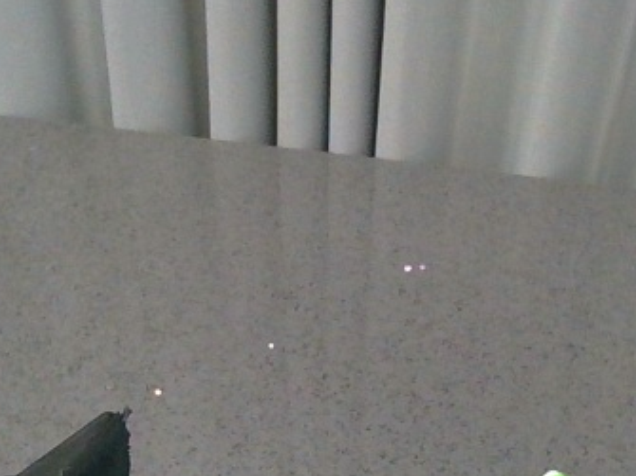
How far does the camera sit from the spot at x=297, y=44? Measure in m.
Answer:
About 0.698 m from the camera.
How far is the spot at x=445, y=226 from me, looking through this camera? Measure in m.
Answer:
Its depth is about 0.619 m.
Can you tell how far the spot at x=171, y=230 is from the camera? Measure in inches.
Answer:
It's roughly 23.9 in from the lens.
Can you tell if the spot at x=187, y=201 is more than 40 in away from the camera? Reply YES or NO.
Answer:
NO
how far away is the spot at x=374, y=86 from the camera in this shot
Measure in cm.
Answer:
The depth is 71.3 cm.
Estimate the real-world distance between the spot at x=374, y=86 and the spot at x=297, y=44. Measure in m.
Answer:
Straight line: 0.081 m.
